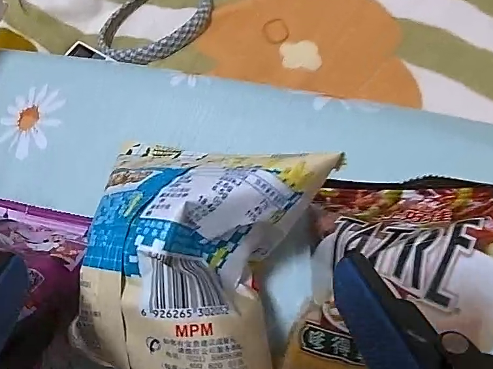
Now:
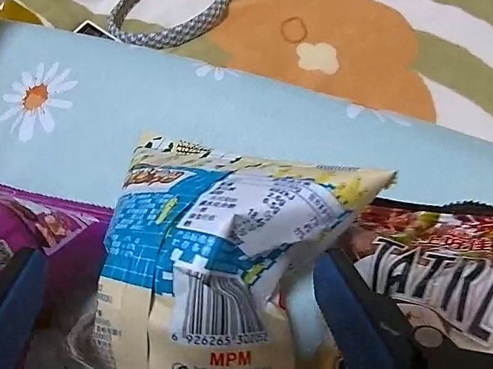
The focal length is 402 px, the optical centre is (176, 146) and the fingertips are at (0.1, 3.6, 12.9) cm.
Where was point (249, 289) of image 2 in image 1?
[216, 271]
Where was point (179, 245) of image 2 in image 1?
[141, 232]
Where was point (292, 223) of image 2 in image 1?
[242, 207]
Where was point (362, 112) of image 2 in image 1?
[328, 103]
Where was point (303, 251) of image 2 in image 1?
[268, 235]
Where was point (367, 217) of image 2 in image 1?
[335, 200]
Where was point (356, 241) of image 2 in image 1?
[321, 222]
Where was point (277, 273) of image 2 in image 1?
[242, 256]
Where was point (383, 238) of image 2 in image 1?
[345, 217]
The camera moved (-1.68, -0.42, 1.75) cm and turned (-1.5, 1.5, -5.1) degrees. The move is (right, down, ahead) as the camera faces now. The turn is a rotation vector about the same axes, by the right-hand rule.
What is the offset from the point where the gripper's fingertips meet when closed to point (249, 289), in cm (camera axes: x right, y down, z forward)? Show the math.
Match in image 1: (216, 271)
Lens distortion: small
Corrected for the turn = (216, 271) rotated by (1.5, -1.5, 5.1) degrees = (194, 262)
Shift in x = 194 - 249 = -55 px
Pixels from centre = 194 - 176 = 18 px
Depth = (focal length * move right - pixels from centre * move ahead) / shift = (402 * (-1.68) - 18 * 1.75) / (-55) = (-675.36 - 31.5) / (-55) = -706.86 / (-55) = 12.9 cm
Right of the camera ≈ 2.5 cm
Down from the camera ≈ 4.8 cm
Offset = (right, down, depth) - fingertips = (2.5, 4.8, 12.9) - (0.1, 3.6, 12.9) = (2.4, 1.2, 0.0) cm
Between the fingers? maybe
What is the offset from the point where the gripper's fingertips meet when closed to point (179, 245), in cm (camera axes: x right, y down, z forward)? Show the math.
Match in image 1: (141, 232)
Lens distortion: small
Corrected for the turn = (141, 232) rotated by (1.5, -1.5, 5.1) degrees = (124, 217)
Shift in x = 124 - 179 = -55 px
Pixels from centre = 124 - 176 = -52 px
Depth = (focal length * move right - pixels from centre * move ahead) / shift = (402 * (-1.68) - (-52) * 1.75) / (-55) = (-675.36 - (-91)) / (-55) = -584.36 / (-55) = 10.6 cm
Right of the camera = (x - centre x) * depth / focal length = (179 - 176) * 10.6 / 402 = 0.1 cm
Down from the camera = (y - centre y) * depth / focal length = (245 - 146) * 10.6 / 402 = 2.6 cm
Offset = (right, down, depth) - fingertips = (0.1, 2.6, 10.6) - (0.1, 3.6, 12.9) = (0.0, -1.0, -2.3) cm
Between the fingers? maybe
